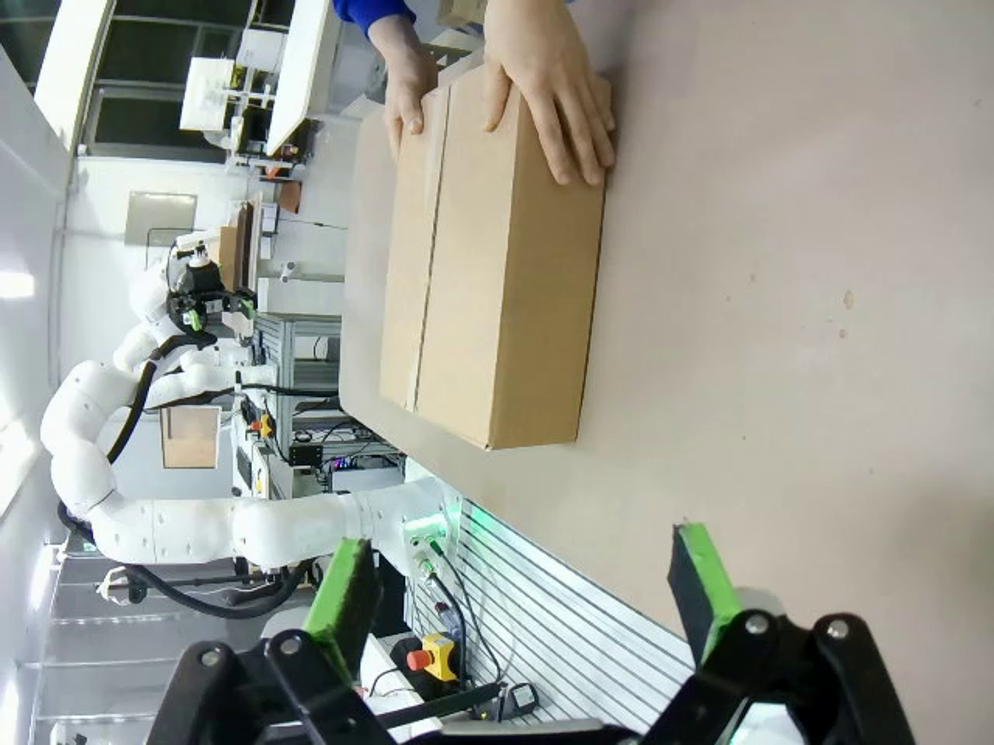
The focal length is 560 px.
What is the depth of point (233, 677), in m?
0.086
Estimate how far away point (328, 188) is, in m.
3.995
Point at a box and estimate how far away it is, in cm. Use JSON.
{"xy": [497, 264], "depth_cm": 46.1}
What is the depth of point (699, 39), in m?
0.390
